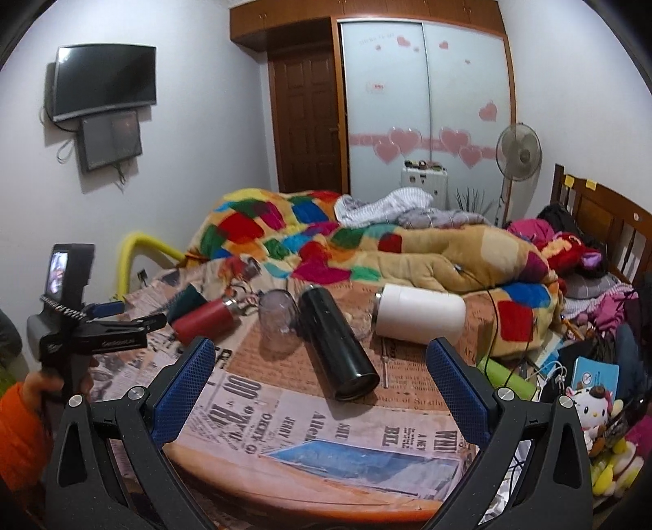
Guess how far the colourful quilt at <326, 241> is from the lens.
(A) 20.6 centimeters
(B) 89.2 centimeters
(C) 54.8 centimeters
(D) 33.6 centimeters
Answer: (B) 89.2 centimeters
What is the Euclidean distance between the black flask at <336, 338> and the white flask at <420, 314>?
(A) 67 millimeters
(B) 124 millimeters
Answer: (B) 124 millimeters
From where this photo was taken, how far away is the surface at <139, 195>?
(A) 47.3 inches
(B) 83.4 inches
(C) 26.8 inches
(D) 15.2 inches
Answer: (A) 47.3 inches
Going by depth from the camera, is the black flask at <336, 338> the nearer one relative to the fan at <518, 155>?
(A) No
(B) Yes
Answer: (B) Yes
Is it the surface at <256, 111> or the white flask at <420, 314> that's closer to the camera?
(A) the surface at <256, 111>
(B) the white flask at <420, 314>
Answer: (B) the white flask at <420, 314>
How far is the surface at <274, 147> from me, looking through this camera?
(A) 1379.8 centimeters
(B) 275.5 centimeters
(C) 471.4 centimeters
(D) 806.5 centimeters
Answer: (B) 275.5 centimeters
